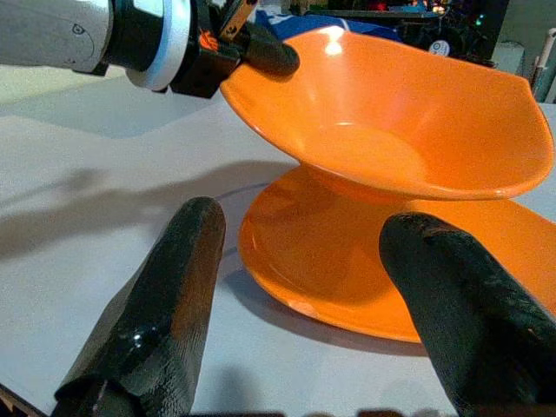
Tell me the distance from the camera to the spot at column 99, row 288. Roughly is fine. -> From the lens, the spot at column 99, row 288 is about 222 millimetres away.
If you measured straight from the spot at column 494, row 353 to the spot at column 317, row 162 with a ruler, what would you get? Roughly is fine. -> Straight-line distance, the spot at column 494, row 353 to the spot at column 317, row 162: 96 millimetres.
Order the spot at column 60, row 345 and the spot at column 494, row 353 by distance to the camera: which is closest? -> For the spot at column 60, row 345 versus the spot at column 494, row 353, closer to the camera is the spot at column 494, row 353.
